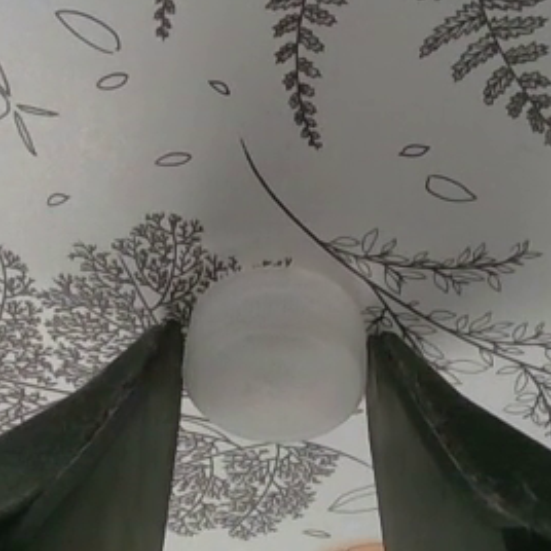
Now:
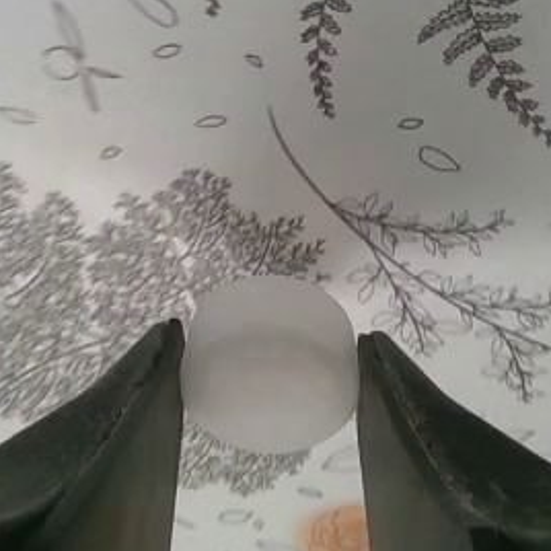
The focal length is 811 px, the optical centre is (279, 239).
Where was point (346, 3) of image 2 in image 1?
[328, 13]
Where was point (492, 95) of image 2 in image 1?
[512, 114]
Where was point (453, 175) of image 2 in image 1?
[467, 206]
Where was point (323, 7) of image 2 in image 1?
[301, 20]
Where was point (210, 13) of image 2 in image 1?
[161, 34]
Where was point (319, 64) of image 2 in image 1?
[300, 88]
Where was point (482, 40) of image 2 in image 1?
[499, 49]
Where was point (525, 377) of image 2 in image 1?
out of view
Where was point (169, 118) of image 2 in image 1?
[123, 157]
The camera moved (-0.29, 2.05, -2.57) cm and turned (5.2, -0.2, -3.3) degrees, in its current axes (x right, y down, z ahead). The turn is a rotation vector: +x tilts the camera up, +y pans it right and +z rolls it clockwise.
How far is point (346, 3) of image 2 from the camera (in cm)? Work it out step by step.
In image 1: (328, 13)
Lens distortion: small
Corrected for the turn = (328, 13) rotated by (-5.2, 0.2, 3.3) degrees = (340, 94)
Disparity in y = 94 − 3 = 91 px
Pixels from centre = 94 − 239 = -145 px
Depth = (focal length × move down − pixels from centre × move ahead) ÷ disparity = (811 × 2.05 − (-145) × (-2.57)) ÷ 91 = (1662.55 − 372.65) ÷ 91 = 1289.9 ÷ 91 = 14.2 cm
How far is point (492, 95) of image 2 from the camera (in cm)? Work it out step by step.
In image 1: (512, 114)
Lens distortion: small
Corrected for the turn = (512, 114) rotated by (-5.2, 0.2, 3.3) degrees = (518, 202)
Disparity in y = 202 − 95 = 107 px
Pixels from centre = 202 − 239 = -37 px
Depth = (focal length × move down − pixels from centre × move ahead) ÷ disparity = (811 × 2.05 − (-37) × (-2.57)) ÷ 107 = (1662.55 − 95.09) ÷ 107 = 1567.46 ÷ 107 = 14.6 cm
